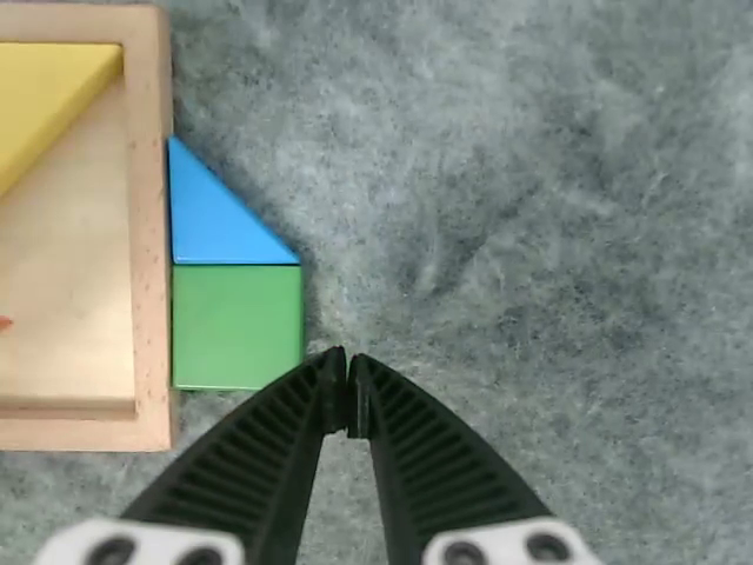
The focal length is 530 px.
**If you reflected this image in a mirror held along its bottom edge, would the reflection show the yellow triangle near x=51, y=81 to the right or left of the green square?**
left

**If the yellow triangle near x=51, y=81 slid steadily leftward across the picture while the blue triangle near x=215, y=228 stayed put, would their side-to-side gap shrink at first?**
no

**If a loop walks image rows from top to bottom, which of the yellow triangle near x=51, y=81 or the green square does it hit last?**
the green square

